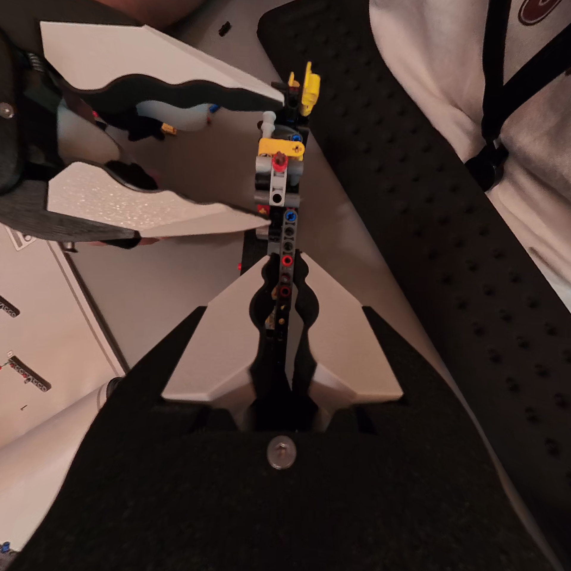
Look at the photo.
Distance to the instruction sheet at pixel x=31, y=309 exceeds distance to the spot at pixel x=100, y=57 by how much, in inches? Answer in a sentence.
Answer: Relative to the camera, the instruction sheet at pixel x=31, y=309 is deeper than the spot at pixel x=100, y=57 by 4.3 in.
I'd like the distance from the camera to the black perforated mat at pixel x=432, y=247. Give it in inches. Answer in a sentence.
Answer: The black perforated mat at pixel x=432, y=247 is at a depth of 7.6 in.
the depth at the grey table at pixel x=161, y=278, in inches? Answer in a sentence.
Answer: The distance between the lens and the grey table at pixel x=161, y=278 is 8.6 in.
